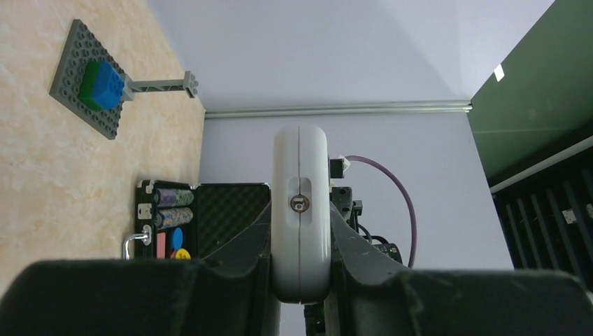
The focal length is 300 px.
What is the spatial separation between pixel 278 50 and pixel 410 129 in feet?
1.77

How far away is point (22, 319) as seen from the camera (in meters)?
0.03

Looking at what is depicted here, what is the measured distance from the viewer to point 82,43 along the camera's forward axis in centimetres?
42.9

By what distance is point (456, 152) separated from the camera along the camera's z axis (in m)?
1.02

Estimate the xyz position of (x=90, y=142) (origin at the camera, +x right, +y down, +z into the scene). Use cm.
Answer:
(-31.9, -3.9, 45.3)

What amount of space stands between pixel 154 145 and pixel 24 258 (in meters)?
0.35

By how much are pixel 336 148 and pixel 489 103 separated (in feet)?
3.20

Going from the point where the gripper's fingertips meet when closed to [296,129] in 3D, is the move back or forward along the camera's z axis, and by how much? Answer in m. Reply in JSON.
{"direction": "back", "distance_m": 0.058}

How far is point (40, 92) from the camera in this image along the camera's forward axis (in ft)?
1.20

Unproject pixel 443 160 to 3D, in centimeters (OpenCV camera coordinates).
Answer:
(47.7, -2.5, 101.5)

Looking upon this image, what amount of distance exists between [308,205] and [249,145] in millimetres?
980

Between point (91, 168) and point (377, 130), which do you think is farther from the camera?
point (377, 130)

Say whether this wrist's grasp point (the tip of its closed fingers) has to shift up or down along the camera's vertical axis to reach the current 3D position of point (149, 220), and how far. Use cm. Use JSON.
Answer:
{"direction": "down", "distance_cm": 7.7}

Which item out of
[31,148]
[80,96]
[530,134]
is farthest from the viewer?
[530,134]

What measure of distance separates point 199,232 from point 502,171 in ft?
7.50

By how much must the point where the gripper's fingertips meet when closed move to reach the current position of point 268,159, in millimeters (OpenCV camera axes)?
(-109, -47, 870)

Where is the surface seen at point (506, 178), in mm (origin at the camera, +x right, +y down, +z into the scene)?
(1560, 76, 2275)

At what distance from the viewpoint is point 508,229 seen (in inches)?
97.16

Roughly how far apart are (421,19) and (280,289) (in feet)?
2.73

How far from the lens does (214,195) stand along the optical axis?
2.628 feet

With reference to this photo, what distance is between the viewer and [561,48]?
1.19m

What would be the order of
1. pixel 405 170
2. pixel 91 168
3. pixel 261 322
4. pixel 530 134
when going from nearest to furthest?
pixel 261 322, pixel 91 168, pixel 405 170, pixel 530 134

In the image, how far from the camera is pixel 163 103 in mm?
710

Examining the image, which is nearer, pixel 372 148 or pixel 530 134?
pixel 372 148

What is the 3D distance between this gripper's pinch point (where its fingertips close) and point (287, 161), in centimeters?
6.5

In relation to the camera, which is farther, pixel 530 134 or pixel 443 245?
pixel 530 134

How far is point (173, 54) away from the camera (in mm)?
770
